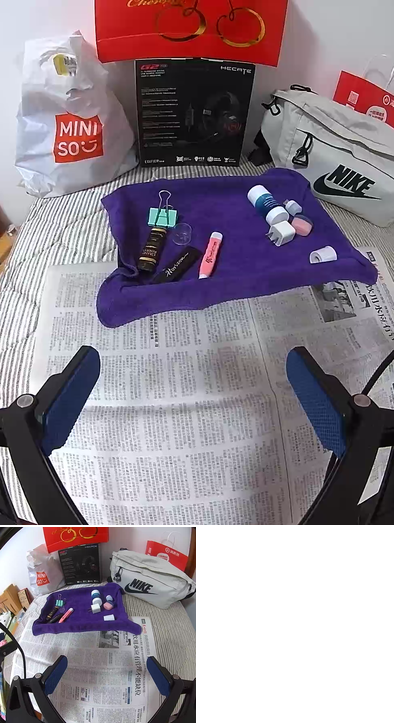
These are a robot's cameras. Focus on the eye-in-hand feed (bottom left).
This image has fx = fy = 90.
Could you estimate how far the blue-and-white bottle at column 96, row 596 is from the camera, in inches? 13.7 inches
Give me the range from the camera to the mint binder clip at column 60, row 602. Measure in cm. 38.6 centimetres
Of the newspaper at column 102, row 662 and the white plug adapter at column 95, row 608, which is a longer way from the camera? The white plug adapter
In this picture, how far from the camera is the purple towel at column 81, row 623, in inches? 11.0 inches
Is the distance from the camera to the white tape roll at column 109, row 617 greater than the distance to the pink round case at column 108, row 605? No
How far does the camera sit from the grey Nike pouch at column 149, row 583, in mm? 295 millimetres
